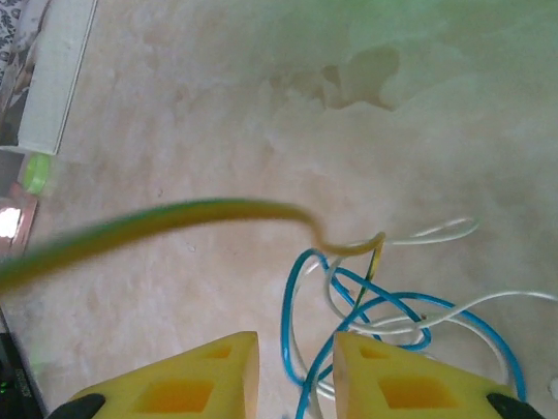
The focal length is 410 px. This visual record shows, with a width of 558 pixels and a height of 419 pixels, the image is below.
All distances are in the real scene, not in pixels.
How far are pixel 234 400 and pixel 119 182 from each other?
281mm

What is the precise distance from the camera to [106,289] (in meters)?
0.30

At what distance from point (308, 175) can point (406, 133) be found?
0.05m

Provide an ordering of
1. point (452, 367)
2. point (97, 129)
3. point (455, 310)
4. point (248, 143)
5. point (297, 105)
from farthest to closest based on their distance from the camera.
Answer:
point (97, 129) > point (248, 143) > point (297, 105) > point (455, 310) > point (452, 367)

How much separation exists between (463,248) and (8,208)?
500mm

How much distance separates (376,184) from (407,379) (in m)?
0.09

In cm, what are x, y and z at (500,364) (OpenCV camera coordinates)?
(6.3, 4.4, 11.3)

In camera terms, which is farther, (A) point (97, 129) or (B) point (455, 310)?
(A) point (97, 129)

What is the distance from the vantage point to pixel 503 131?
0.404 ft

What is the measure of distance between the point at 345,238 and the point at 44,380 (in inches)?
12.46

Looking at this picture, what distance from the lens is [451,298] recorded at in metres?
0.13

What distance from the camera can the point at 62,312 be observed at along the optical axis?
1.136 feet

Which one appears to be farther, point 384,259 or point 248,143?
point 248,143

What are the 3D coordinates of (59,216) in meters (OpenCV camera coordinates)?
(-0.210, 0.007, 0.396)

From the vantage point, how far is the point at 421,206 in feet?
0.46

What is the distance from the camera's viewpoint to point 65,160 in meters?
0.42

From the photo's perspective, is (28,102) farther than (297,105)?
Yes

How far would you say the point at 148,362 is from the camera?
0.790 ft

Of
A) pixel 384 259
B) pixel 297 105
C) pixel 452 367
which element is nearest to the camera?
pixel 452 367

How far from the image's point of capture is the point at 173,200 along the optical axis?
0.25 metres

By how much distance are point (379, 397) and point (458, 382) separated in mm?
15

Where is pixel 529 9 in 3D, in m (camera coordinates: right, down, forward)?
(0.080, -0.064, 0.124)

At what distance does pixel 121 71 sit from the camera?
35.7cm
